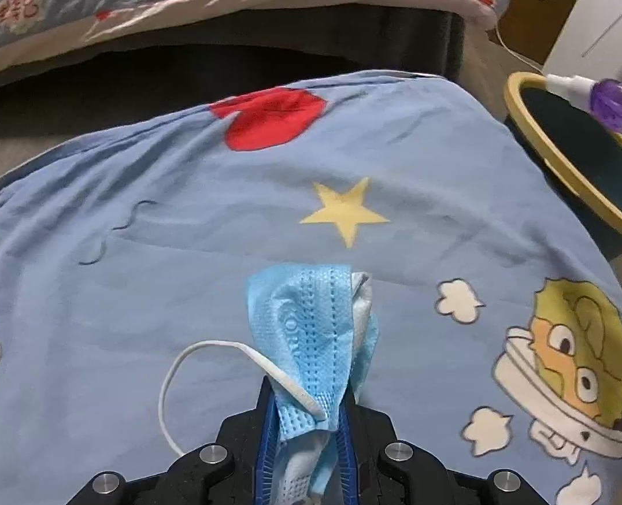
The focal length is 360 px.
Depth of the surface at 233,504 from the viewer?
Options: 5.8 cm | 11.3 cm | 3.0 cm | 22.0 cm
5.8 cm
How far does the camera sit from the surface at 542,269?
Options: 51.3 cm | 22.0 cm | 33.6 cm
22.0 cm
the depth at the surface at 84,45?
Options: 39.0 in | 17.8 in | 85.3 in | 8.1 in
17.8 in
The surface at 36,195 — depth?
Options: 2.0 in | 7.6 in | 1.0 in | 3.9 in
7.6 in
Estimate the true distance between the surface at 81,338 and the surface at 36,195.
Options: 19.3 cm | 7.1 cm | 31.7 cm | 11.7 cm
11.7 cm
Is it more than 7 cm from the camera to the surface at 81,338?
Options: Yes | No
Yes
